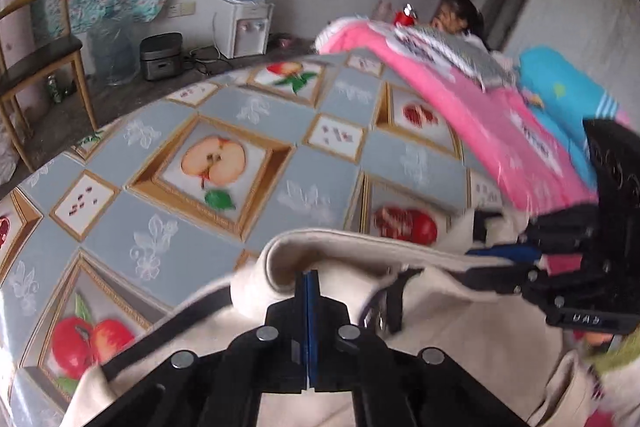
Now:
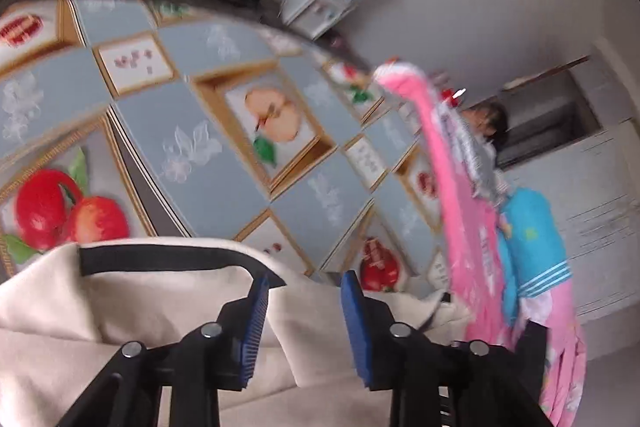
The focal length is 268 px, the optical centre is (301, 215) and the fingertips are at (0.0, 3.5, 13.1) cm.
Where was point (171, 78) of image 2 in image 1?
[113, 195]
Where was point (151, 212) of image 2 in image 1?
[143, 311]
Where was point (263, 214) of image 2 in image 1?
[242, 258]
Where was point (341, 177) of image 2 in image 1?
[314, 170]
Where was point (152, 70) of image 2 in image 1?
[97, 199]
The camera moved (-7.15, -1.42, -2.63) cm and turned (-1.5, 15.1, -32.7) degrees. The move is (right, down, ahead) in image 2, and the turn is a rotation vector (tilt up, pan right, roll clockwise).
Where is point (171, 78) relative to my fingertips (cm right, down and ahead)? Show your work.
Match in image 1: (113, 195)
Lens distortion: too large to triangulate
Estimated depth: about 17.7 cm
Right of the camera: about -10.4 cm
Down from the camera: about -11.0 cm
From the fingertips = (right, down, depth) - fingertips = (-10.4, -11.0, 17.7) - (0.0, 3.5, 13.1) = (-10.4, -14.5, 4.6) cm
Would the fingertips close on that exact spot? no
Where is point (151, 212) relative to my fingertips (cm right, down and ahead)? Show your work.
Match in image 1: (143, 311)
Lens distortion: too large to triangulate
Estimated depth: about 14.4 cm
Right of the camera: about -9.0 cm
Down from the camera: about -0.2 cm
From the fingertips = (right, down, depth) - fingertips = (-9.0, -0.2, 14.4) - (0.0, 3.5, 13.1) = (-9.0, -3.7, 1.3) cm
Would the fingertips close on that exact spot? no
